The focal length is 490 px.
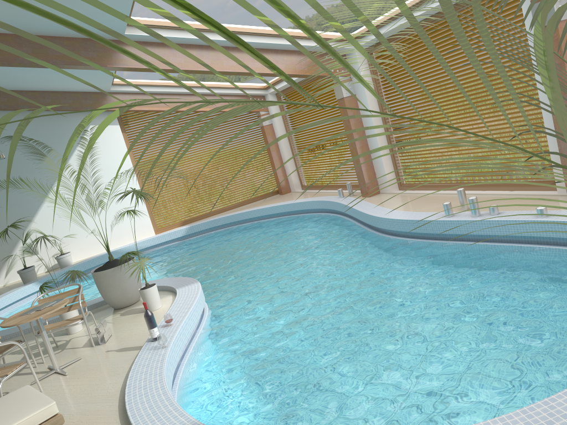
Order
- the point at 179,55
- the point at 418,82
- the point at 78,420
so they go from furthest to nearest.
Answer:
1. the point at 179,55
2. the point at 78,420
3. the point at 418,82

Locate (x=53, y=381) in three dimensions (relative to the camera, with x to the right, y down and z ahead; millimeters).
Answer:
(-2409, 1776, 5155)

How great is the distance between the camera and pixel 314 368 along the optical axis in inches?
174

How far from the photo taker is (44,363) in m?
5.82

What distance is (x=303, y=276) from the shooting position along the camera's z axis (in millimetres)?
7205

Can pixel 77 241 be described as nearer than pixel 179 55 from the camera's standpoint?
No

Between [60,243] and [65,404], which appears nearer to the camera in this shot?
[65,404]

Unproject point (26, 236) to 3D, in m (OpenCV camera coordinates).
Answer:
(-6.42, 0.60, 12.29)

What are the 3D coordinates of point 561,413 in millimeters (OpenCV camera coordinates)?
(1425, 1028, 2515)

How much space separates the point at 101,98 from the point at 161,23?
5.56 m

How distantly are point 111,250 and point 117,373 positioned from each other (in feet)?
29.1

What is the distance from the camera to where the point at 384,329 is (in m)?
4.78

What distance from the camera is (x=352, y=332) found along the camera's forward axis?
16.1ft

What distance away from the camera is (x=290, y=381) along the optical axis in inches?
170

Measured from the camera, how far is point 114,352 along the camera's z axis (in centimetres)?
552

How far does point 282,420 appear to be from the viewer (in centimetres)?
376

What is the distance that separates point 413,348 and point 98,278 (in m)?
4.74

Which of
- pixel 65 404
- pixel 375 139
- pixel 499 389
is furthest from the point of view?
pixel 375 139

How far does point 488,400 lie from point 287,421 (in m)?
1.44

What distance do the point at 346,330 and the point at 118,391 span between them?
225cm

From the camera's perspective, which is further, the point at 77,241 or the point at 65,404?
the point at 77,241

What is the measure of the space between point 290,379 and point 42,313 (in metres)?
2.72

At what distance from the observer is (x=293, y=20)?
0.38m
